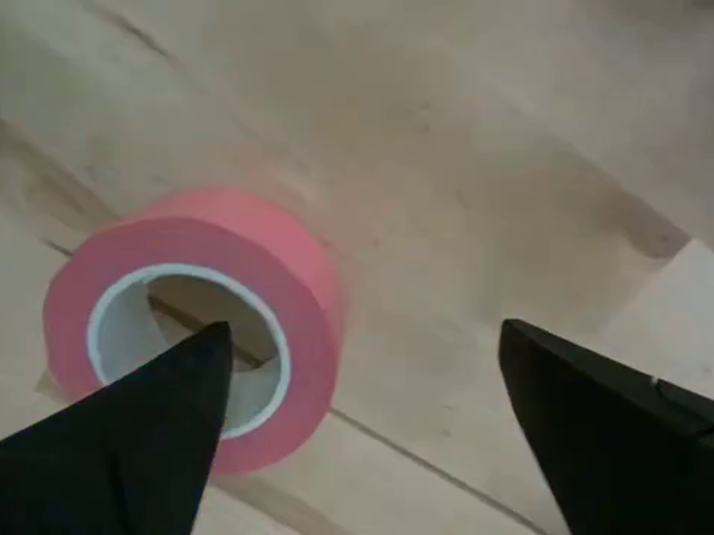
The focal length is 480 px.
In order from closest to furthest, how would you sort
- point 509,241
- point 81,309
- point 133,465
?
point 133,465, point 81,309, point 509,241

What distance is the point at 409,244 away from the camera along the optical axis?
0.387 ft

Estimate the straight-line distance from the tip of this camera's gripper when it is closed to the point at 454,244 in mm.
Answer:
31

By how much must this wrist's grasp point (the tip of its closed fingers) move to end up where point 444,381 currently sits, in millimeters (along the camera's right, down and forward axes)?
(18, 12, 21)

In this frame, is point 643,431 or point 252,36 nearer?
point 643,431

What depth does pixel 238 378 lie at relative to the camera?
119 millimetres

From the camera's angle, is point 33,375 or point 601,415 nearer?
point 601,415

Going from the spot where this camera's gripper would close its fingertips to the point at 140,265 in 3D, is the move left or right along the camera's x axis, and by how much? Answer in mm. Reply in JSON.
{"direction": "left", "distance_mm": 47}

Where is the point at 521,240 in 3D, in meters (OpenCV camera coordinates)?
(0.039, -0.007, 0.116)

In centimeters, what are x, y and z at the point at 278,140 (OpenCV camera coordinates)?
(-1.8, -2.9, 11.0)

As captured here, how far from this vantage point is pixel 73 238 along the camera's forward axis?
121 millimetres

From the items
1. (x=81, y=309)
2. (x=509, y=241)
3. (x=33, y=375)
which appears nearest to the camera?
(x=81, y=309)

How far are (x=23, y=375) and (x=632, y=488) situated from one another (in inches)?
6.02

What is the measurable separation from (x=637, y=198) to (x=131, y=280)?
11.1cm

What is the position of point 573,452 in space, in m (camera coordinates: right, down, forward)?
(0.036, 0.031, 0.082)

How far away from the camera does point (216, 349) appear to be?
90mm

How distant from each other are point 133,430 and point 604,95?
10.9 centimetres

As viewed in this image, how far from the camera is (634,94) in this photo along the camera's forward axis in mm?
104

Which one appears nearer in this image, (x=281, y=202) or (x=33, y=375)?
(x=281, y=202)

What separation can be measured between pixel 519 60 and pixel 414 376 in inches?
3.17

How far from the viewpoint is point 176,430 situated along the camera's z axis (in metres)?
0.074

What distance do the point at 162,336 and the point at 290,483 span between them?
0.062 meters

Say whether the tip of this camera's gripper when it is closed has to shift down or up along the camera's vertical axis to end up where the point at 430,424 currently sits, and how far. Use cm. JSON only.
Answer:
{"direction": "down", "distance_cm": 2.6}

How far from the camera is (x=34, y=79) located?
0.352 feet

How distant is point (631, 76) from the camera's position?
103mm

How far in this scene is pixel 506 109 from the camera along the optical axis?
0.348 ft

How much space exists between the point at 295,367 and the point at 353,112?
0.057 m
